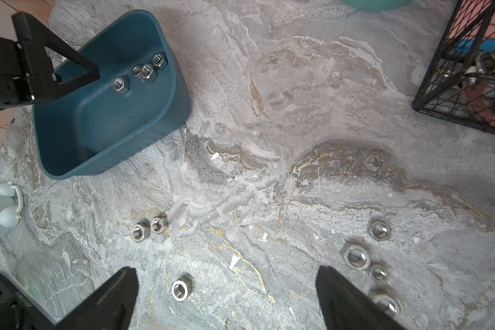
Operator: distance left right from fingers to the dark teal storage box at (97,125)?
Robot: 0.235 meters to the left
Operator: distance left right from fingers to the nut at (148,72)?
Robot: 0.135 meters to the left
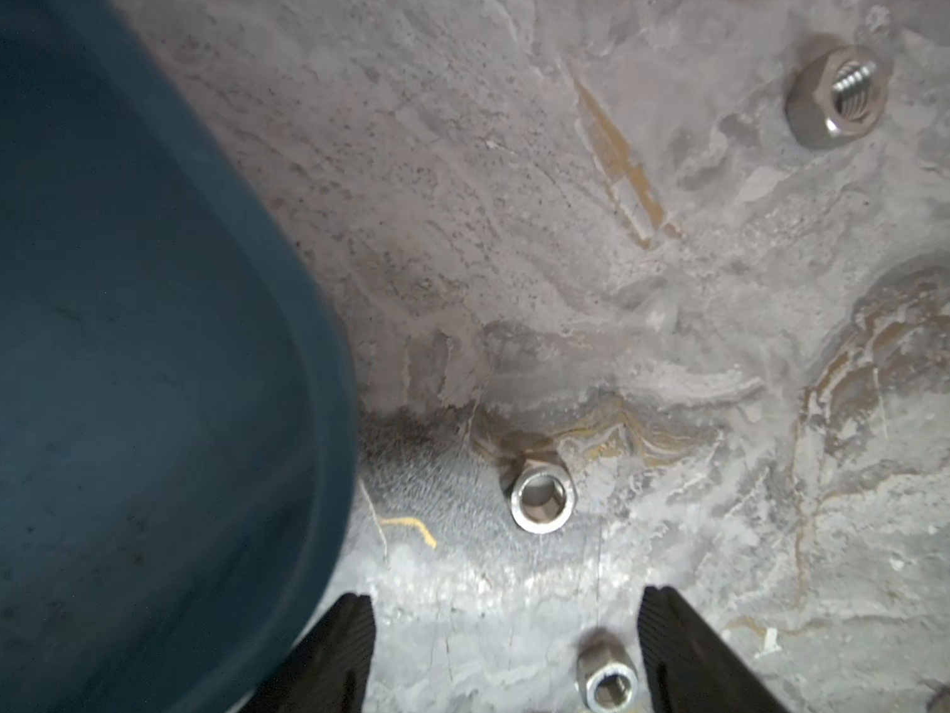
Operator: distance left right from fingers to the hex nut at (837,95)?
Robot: 0.103 meters to the right
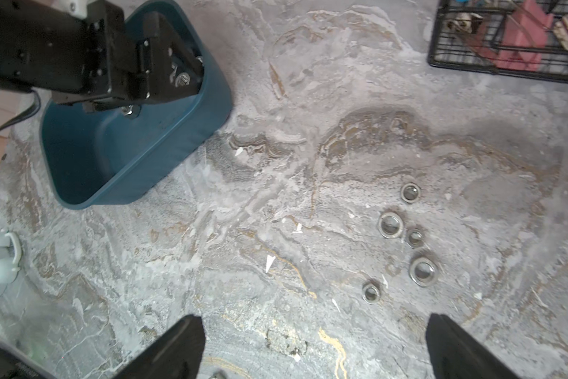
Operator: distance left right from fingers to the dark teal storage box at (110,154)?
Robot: 0.310 meters to the left
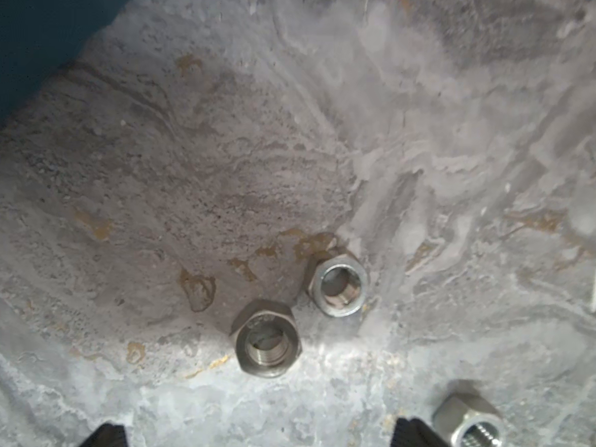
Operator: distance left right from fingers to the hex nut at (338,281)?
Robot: 0.029 meters to the right
